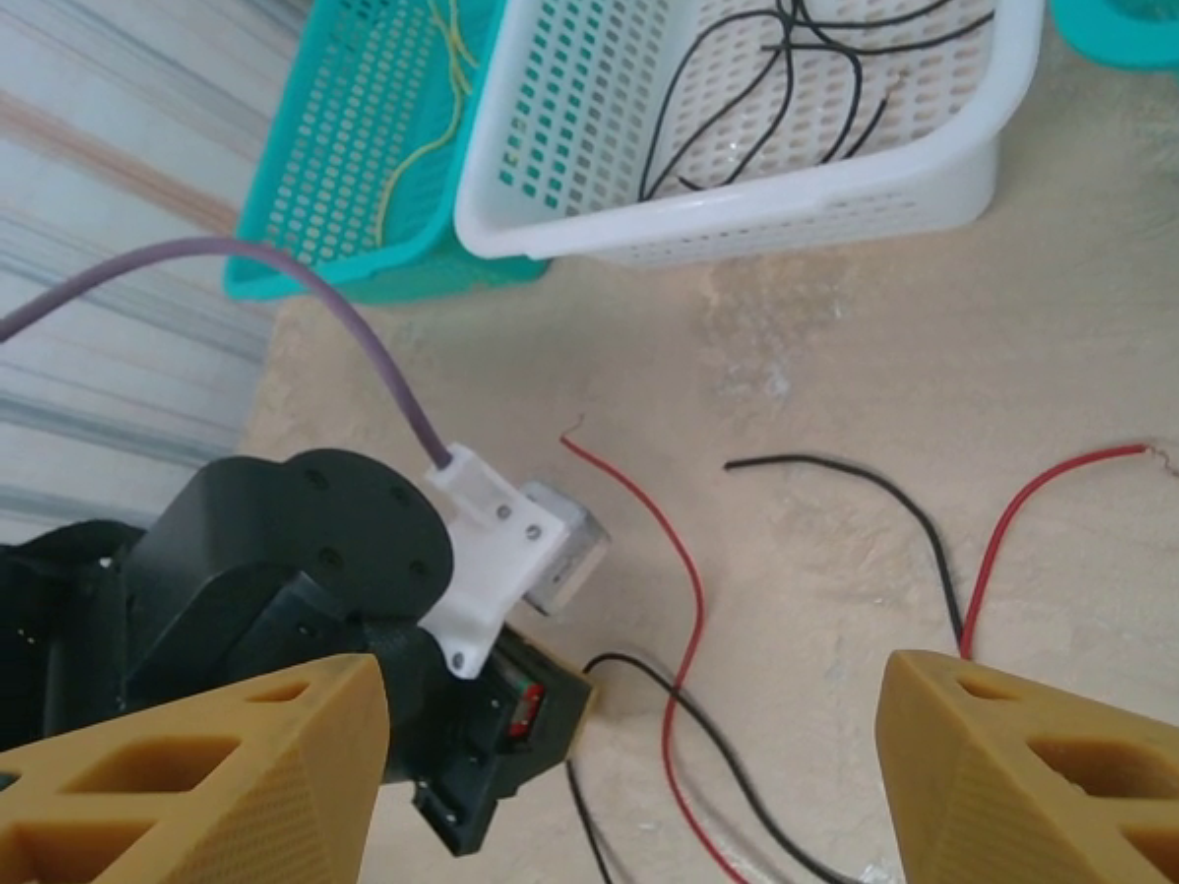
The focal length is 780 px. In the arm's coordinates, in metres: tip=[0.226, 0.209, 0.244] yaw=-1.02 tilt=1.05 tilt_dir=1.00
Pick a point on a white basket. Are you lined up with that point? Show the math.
White basket: at (605, 14)
Where the gripper would land, going straight down: (1046, 733)
Offset right in the picture ≈ -0.142 m
Offset up in the picture ≈ 0.384 m
Picture right, in the arm's axes = (cos(yaw), sin(yaw)) = (cos(-1.02), sin(-1.02)) = (0.523, -0.852)
Picture up, in the arm's axes = (-sin(yaw), cos(yaw)) = (0.852, 0.523)
Move = offset right × picture right + offset up × picture up = -0.142 × (0.523, -0.852) + 0.384 × (0.852, 0.523) = (0.253, 0.322) m
New position = tip + move = (0.226, 0.209) + (0.253, 0.322) = (0.479, 0.531) m
Length of the move = √(0.253² + 0.322²) = 0.410 m
Lined up (within 0.02 m)? 0.410 ≥ 0.02, so no
